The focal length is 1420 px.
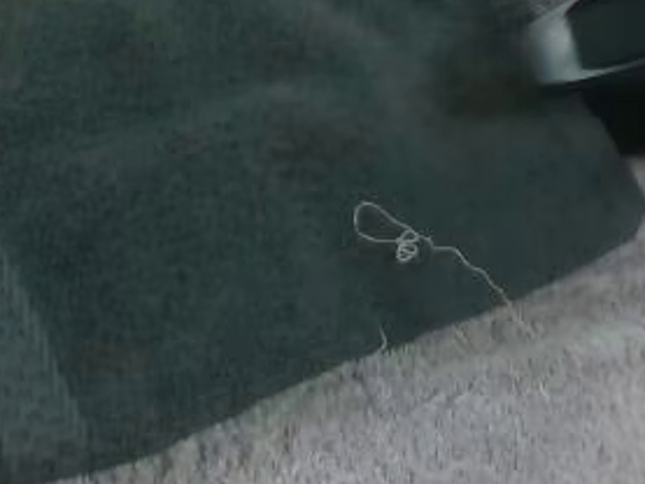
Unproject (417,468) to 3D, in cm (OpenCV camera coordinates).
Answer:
(2.7, 6.4, 40.7)

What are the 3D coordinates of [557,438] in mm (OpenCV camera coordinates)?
(71, 59, 438)

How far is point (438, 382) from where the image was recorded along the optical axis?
423 millimetres

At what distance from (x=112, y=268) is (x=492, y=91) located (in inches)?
6.23

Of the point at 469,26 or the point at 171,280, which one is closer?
the point at 171,280

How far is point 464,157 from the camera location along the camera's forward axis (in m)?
0.452

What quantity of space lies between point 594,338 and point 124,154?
6.63 inches

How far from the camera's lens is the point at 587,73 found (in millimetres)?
453

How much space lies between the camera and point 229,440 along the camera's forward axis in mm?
379

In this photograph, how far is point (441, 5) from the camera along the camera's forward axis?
1.565 ft

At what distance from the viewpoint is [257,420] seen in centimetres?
38.6

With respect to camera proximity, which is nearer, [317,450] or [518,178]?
[317,450]

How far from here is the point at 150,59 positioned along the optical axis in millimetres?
409

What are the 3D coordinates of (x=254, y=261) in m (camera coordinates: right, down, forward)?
(-0.019, 0.006, 0.398)

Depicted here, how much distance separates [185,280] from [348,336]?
0.171 feet

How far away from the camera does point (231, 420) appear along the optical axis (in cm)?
38.1

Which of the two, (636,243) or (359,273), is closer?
(359,273)

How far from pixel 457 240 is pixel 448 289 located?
17 mm

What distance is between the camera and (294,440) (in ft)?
1.275

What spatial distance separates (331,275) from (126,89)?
0.261 feet

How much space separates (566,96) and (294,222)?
4.90 inches
